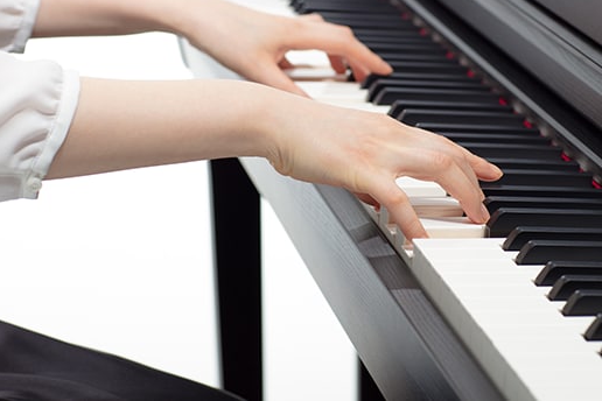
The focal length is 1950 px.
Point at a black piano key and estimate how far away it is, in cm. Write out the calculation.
Pixel: (461, 119)
Edges: (396, 115), (523, 120)
Apparent span = √((523 − 396)² + (120 − 115)²) = 127 px
Actual span ≈ 8.0 cm
Distance from the camera = focal length × actual span / apparent span = 1950 × 8.0 / 127 = 122.8 cm
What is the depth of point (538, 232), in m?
1.059
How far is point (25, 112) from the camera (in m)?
1.051
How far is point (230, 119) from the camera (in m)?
1.081
